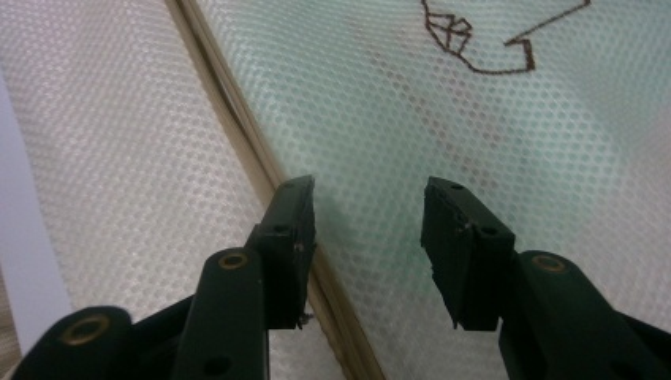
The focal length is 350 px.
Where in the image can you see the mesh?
(489,119)

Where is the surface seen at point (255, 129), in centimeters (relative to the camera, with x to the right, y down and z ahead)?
(-3.2, -2.4, 13.9)

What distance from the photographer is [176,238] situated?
0.428 feet

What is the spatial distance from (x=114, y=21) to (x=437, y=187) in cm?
16.2

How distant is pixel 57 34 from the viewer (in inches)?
6.10

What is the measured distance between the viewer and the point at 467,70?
0.489ft

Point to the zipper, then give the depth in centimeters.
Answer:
[238,119], 14.2 centimeters

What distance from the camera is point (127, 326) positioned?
56 millimetres

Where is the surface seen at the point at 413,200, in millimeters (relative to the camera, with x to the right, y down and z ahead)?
(31, 4, 135)

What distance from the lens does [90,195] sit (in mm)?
135

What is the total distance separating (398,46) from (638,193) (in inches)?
4.52

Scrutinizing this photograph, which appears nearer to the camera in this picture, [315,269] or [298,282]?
[298,282]

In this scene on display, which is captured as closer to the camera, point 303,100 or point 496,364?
point 496,364

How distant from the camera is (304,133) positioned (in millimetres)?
138

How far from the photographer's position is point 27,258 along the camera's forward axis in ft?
0.423

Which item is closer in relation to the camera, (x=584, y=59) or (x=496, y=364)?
(x=496, y=364)

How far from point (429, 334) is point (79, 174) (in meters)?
0.148

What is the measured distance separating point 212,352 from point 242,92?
0.115 meters

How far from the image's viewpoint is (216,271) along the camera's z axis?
67 mm
